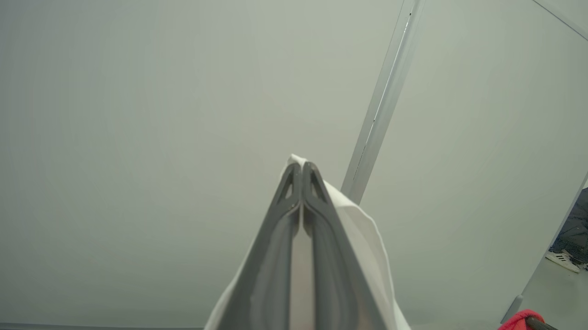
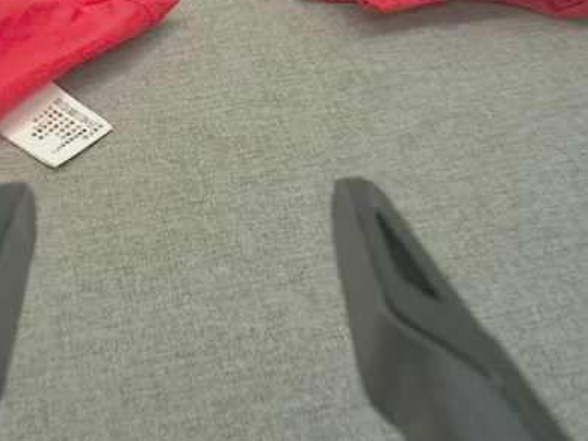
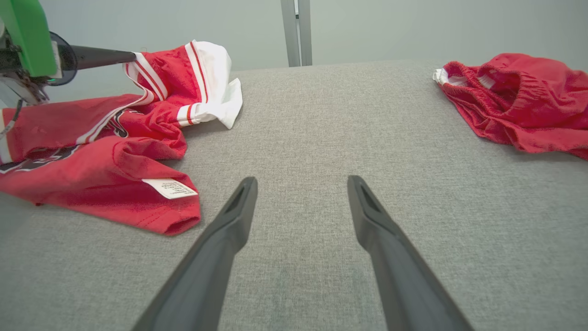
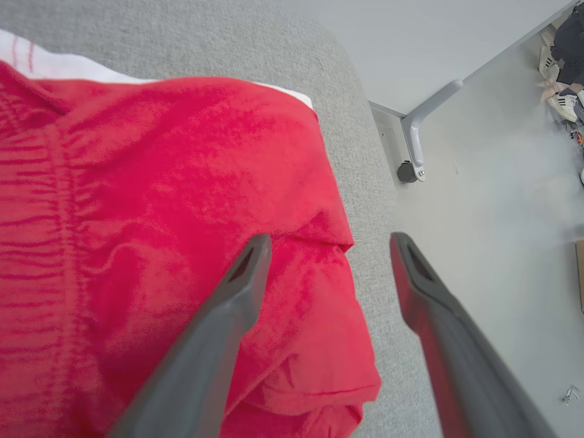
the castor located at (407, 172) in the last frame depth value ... 83 cm
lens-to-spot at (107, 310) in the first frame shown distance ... 55 cm
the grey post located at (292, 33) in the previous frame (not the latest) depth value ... 66 cm
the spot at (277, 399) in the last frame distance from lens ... 11 cm
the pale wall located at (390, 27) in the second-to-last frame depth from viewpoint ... 63 cm
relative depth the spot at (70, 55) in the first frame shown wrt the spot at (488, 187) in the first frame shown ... -35 cm
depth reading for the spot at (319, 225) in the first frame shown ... 7 cm
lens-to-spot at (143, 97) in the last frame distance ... 11 cm
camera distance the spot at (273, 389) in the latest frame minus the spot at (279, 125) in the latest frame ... -2 cm
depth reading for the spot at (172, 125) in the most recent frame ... 11 cm
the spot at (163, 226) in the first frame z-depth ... 53 cm
